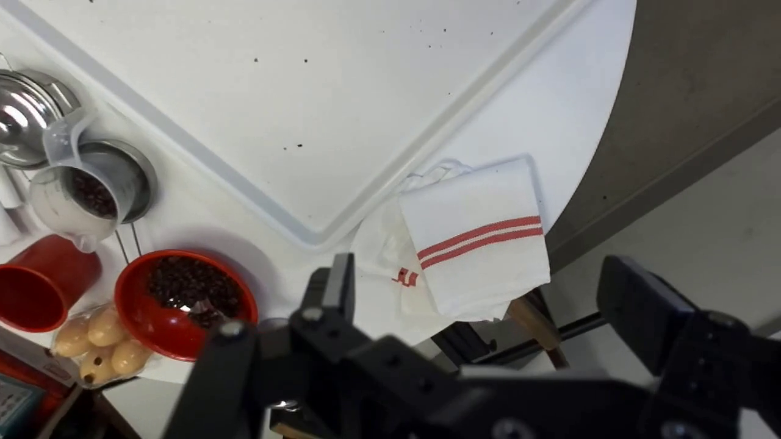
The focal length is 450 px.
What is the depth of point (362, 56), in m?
0.443
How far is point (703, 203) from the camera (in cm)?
123.7
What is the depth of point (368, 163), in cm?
49.5
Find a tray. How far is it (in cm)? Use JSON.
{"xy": [307, 93], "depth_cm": 45.9}
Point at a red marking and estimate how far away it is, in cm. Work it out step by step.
Location: (529, 232)
Edges: (421, 263), (541, 228)
Apparent size = √((541 - 421)² + (263 - 228)²) = 125 px
True size ≈ 14.3 cm
Distance = focal length · true size / apparent size = 450 · 14.3 / 125 = 51.5 cm
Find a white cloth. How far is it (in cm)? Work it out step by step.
Location: (470, 215)
Edges: (421, 263), (541, 226)
Apparent size = √((541 - 421)² + (263 - 226)²) = 126 px
True size ≈ 14.3 cm
Distance = focal length · true size / apparent size = 450 · 14.3 / 126 = 51.1 cm
